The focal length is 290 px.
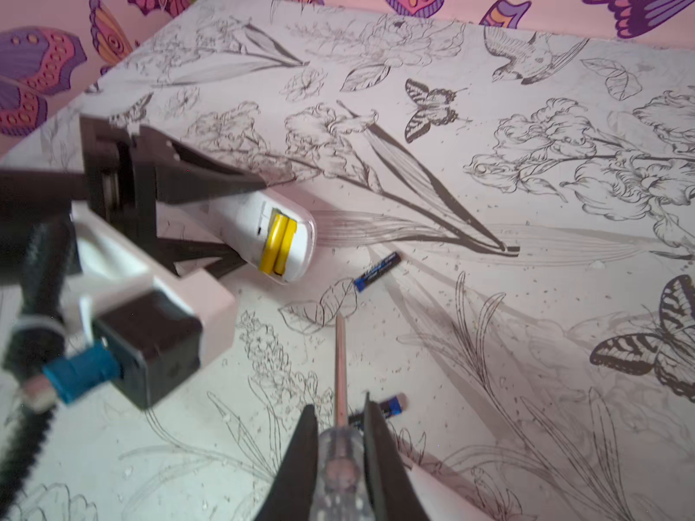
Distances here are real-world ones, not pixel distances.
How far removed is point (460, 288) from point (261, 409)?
0.17 m

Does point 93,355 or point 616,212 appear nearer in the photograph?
point 93,355

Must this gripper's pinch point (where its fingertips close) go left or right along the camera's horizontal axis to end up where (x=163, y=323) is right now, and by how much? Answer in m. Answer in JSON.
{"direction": "left", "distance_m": 0.066}

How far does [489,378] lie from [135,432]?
0.834 feet

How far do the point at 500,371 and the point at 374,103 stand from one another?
0.28 meters

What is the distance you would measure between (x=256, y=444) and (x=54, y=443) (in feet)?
0.53

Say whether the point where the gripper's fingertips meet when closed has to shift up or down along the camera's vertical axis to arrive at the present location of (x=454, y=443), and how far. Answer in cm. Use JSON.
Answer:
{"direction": "down", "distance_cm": 5.7}

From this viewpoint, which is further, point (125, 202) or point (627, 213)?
point (627, 213)

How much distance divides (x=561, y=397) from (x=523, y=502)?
6.1 centimetres

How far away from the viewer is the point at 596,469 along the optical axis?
17.1 cm

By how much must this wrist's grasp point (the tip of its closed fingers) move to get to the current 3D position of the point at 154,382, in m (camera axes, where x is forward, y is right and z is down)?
(0.012, -0.067, -0.006)

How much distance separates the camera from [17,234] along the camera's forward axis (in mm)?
132

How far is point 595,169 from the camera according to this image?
0.25m

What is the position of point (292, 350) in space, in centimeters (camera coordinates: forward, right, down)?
(22.4, -4.2, 6.4)

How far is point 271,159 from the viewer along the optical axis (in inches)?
12.55

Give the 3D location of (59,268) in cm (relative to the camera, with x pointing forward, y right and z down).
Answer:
(11.3, -11.5, 0.3)

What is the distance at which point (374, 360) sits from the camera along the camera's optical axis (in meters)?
0.21

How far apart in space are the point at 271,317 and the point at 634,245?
0.911 ft

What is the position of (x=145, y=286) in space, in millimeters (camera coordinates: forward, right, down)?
(120, -84, 10)

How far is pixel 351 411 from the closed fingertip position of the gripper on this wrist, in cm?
11.0

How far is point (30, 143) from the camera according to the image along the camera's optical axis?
1.349 ft

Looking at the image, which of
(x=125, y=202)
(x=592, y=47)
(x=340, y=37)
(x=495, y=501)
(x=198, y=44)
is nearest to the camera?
(x=125, y=202)

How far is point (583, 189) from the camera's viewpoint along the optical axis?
0.811 ft

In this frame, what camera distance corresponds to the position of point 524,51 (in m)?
0.33

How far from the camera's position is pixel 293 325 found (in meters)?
0.23

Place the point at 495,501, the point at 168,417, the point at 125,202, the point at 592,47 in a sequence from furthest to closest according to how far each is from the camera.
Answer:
the point at 592,47 > the point at 168,417 > the point at 495,501 > the point at 125,202

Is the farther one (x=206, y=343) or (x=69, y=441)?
(x=69, y=441)
